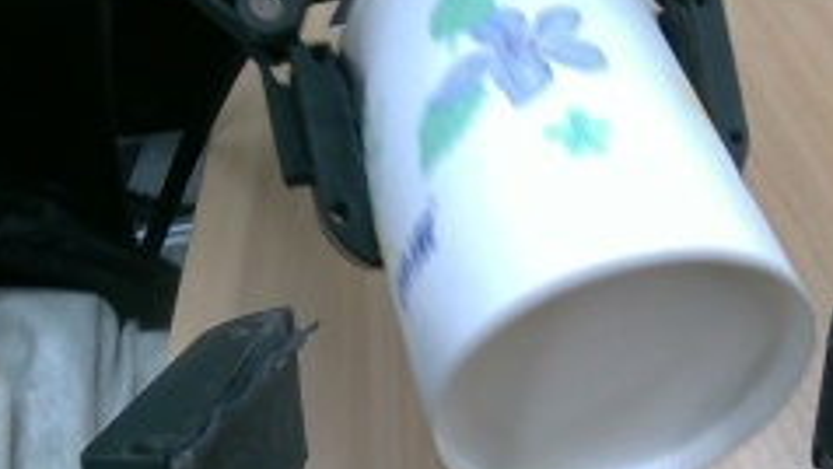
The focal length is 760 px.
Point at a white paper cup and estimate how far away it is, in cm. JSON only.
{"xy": [607, 316], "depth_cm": 9.8}
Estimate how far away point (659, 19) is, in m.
0.151
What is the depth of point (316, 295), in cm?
30.6
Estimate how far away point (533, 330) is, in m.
0.095
